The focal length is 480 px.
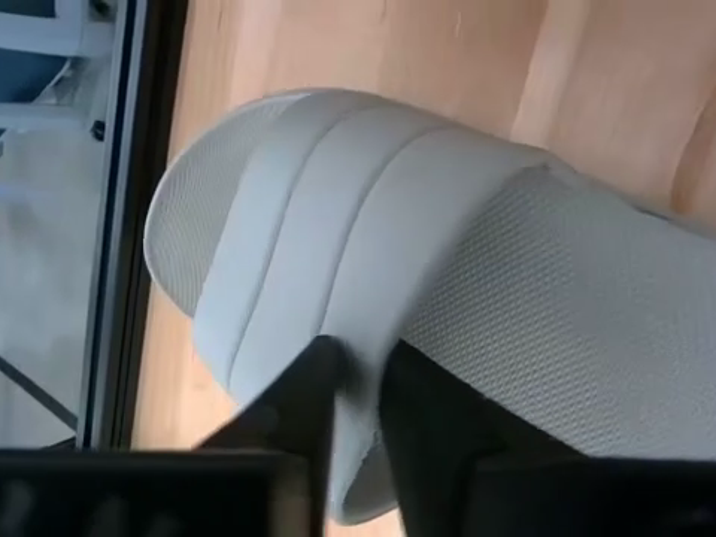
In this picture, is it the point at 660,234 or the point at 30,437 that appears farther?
the point at 30,437

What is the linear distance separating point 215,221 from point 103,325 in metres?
0.122

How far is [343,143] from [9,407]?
2503mm

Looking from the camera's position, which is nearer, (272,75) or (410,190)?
(410,190)

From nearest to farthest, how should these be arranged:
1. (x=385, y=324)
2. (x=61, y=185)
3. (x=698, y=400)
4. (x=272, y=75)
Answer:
(x=385, y=324) < (x=698, y=400) < (x=272, y=75) < (x=61, y=185)

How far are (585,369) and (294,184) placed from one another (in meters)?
0.083

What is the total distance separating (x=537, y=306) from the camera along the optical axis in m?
0.121

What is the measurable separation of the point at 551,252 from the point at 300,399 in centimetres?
7.6

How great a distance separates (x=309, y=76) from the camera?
179mm

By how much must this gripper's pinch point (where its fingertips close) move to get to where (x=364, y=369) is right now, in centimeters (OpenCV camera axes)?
(0.1, -0.1, -1.7)

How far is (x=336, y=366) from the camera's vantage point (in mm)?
92

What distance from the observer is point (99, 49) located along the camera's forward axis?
3.255ft

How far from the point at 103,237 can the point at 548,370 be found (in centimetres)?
20.2

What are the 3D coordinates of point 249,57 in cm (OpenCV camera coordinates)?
(-4.4, -8.5, 19.2)

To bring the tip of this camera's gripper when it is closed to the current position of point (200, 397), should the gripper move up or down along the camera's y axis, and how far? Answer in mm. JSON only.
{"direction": "down", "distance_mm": 41}

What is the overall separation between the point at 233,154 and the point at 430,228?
81 millimetres

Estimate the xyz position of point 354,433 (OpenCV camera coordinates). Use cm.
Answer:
(-0.1, 3.2, 9.3)

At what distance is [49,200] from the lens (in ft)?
5.651

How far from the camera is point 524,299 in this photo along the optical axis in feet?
0.396

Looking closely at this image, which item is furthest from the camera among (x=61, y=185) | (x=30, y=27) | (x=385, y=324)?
(x=61, y=185)

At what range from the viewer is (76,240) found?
1.657 metres

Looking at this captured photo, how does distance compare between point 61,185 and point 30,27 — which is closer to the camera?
point 30,27

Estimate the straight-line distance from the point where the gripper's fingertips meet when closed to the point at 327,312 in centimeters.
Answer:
1.6

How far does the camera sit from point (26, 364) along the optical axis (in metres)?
1.899

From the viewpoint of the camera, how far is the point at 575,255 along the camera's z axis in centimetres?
12.0

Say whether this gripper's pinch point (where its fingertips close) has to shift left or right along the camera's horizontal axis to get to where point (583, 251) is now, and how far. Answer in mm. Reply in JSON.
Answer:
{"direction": "right", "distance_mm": 54}

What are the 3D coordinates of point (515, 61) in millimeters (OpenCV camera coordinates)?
(46, -61, 147)
